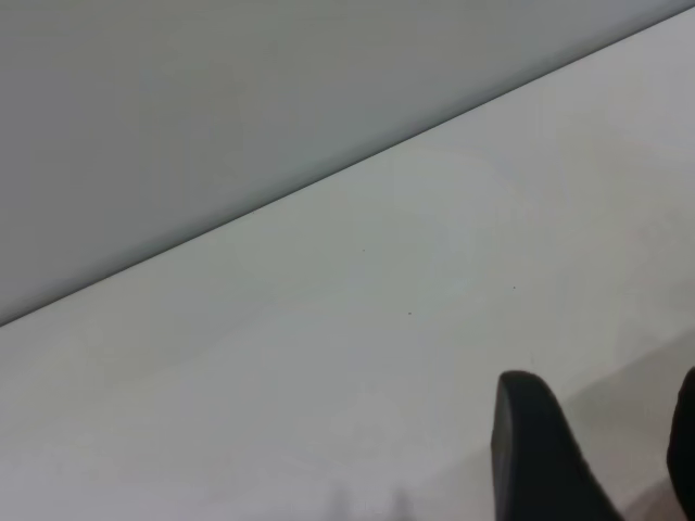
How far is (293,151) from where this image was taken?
19.45 inches

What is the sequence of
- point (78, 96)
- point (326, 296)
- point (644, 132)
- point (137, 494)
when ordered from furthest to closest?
1. point (644, 132)
2. point (326, 296)
3. point (137, 494)
4. point (78, 96)

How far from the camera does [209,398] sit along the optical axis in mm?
434

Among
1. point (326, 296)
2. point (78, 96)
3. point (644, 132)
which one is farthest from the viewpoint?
point (644, 132)

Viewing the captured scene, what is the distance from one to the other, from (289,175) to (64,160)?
6.65 inches

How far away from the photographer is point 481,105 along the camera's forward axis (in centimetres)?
54.8

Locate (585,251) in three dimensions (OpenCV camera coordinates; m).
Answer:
(0.164, -0.012, 0.475)

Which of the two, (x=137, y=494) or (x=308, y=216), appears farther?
(x=308, y=216)

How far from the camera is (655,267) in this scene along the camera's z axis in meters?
0.47

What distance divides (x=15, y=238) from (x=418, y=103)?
30.3cm

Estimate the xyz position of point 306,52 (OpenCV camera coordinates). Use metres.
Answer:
(-0.030, -0.136, 0.421)

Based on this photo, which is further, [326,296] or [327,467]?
[326,296]

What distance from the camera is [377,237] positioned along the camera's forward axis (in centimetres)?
48.8

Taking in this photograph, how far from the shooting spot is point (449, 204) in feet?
1.64

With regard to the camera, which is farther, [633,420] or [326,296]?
[326,296]

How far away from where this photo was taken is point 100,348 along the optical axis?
1.497ft

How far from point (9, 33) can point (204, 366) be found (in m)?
0.23

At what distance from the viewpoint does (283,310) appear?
46.2 cm

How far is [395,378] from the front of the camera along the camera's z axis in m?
0.43

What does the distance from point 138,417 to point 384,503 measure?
0.17 meters

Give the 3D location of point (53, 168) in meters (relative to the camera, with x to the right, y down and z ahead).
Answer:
(-0.177, -0.059, 0.395)

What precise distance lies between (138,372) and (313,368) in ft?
0.38

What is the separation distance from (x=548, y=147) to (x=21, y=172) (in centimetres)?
37.0
